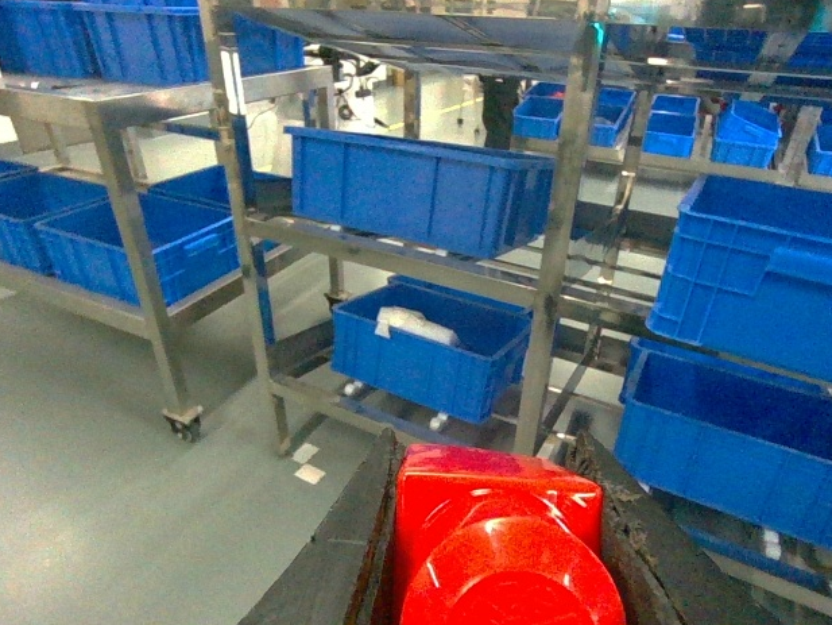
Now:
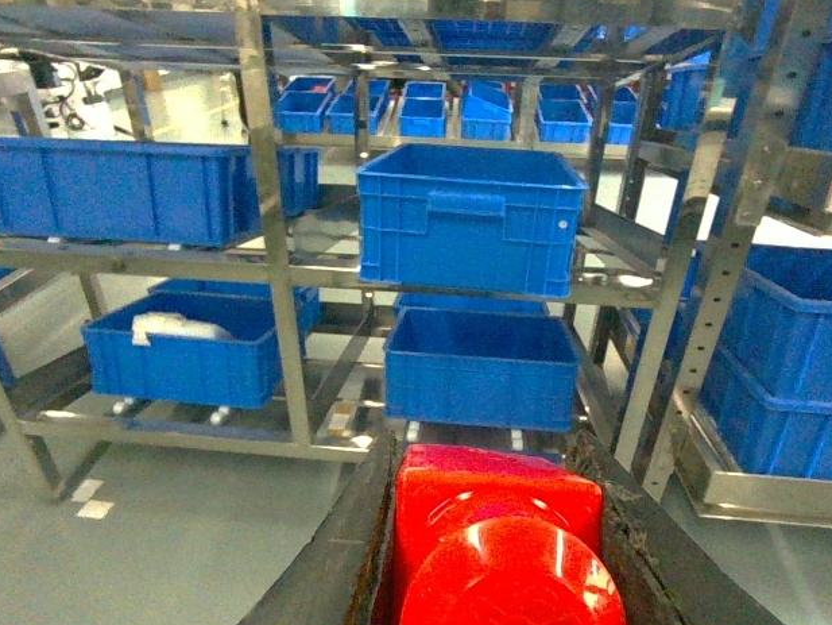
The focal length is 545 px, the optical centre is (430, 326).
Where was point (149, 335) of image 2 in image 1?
[390, 328]
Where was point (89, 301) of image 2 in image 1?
[332, 278]
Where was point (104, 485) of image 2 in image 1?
[319, 453]
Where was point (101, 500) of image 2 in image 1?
[315, 466]
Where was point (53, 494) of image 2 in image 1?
[280, 448]
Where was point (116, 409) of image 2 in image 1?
[347, 390]
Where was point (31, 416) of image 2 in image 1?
[280, 378]
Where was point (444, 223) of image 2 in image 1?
[783, 287]
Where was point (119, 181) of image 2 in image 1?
[406, 181]
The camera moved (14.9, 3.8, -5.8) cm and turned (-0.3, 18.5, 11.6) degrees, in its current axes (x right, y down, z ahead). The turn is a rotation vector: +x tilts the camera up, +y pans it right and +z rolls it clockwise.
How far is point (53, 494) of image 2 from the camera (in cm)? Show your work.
Match in image 1: (280, 448)
Lens distortion: small
Corrected for the turn = (280, 448) rotated by (0.3, -18.5, -11.6) degrees = (100, 515)
Shift in x = 100 - 53 = 47 px
Pixels from centre = 100 - 430 = -330 px
Depth = (focal length * move right - pixels from centre * move ahead) / shift = (545 * 14.9 - (-330) * (-5.8)) / 47 = (8120.5 - 1914) / 47 = 6206.5 / 47 = 132.1 cm
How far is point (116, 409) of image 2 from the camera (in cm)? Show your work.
Match in image 1: (347, 390)
Lens distortion: small
Corrected for the turn = (347, 390) rotated by (0.3, -18.5, -11.6) degrees = (169, 430)
Shift in x = 169 - 116 = 53 px
Pixels from centre = 169 - 430 = -261 px
Depth = (focal length * move right - pixels from centre * move ahead) / shift = (545 * 14.9 - (-261) * (-5.8)) / 53 = (8120.5 - 1513.8) / 53 = 6606.7 / 53 = 124.7 cm
